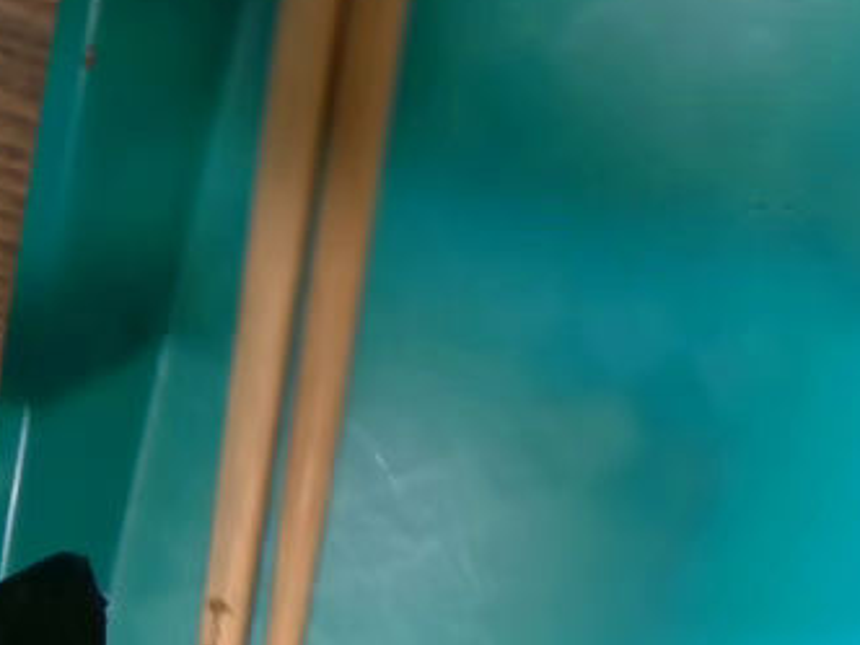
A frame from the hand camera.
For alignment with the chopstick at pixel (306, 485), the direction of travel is left.
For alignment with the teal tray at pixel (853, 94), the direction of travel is right.
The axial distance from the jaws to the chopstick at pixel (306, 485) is 4 centimetres.
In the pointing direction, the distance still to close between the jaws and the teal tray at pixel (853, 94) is 5 centimetres.
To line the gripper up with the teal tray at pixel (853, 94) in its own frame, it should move 5 centimetres to the right and 5 centimetres up.
